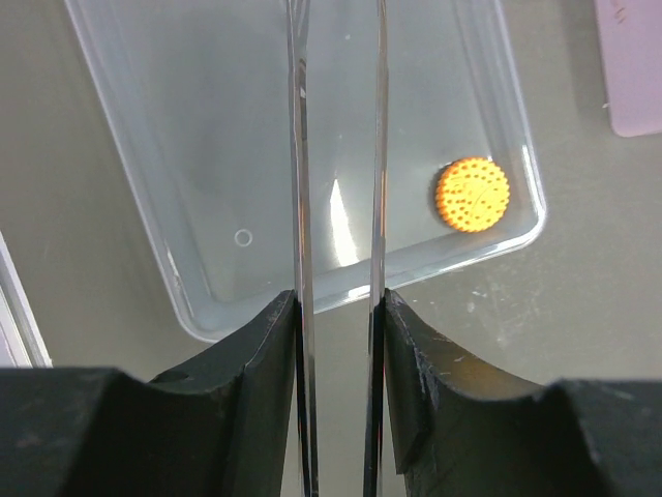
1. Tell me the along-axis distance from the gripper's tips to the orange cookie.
4.6 inches
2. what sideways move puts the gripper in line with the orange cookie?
3.3 inches to the right
